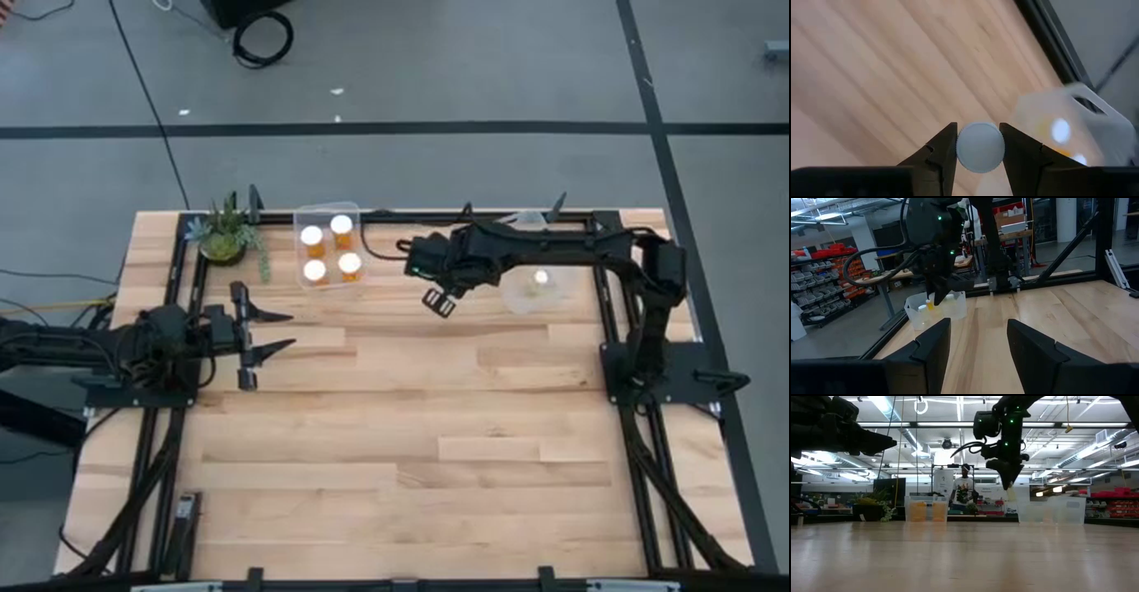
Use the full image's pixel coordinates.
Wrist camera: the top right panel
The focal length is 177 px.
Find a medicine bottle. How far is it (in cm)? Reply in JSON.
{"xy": [980, 147], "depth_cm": 9.2}
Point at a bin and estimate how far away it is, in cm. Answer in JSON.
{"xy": [1073, 128], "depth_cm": 29.9}
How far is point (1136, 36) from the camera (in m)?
1.270
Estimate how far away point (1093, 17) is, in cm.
103.6
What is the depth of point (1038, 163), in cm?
6.2
